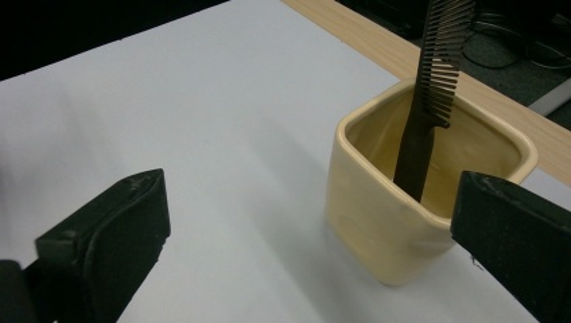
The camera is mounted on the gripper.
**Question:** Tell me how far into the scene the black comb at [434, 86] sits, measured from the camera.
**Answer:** Around 15.7 cm

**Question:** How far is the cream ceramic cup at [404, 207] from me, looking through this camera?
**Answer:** Around 13.1 cm

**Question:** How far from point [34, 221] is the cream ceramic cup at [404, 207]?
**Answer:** Around 30.3 cm

